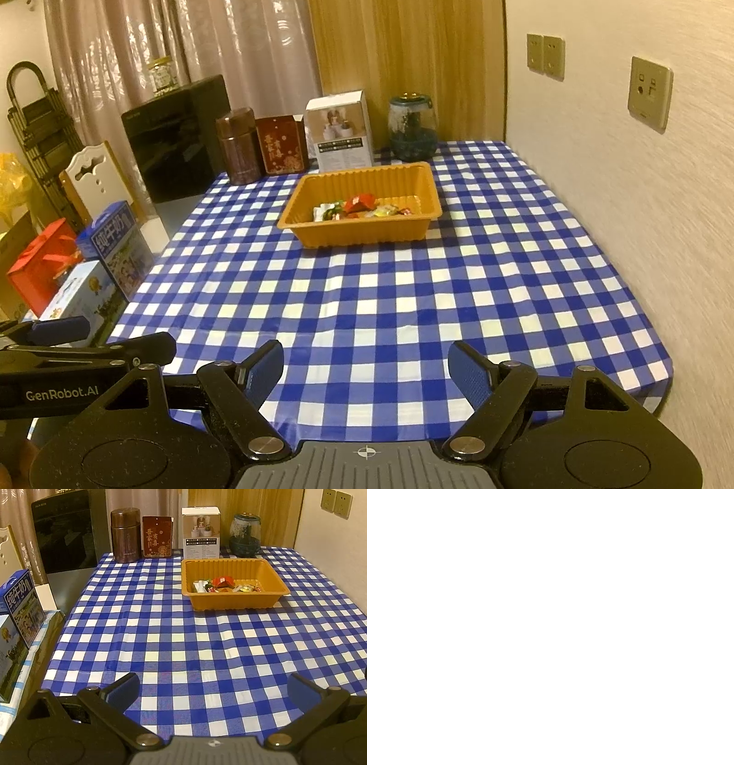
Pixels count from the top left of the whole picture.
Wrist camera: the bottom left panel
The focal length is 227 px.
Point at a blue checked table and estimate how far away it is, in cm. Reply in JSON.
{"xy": [220, 640], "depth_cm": 49.7}
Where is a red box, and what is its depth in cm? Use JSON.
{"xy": [157, 536], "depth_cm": 76.2}
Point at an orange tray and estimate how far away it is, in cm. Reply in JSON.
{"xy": [268, 571], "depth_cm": 66.4}
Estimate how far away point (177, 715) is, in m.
0.342
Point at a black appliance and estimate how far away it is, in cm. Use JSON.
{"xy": [69, 528], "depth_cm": 80.0}
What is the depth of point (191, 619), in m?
0.550
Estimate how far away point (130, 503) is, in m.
1.484
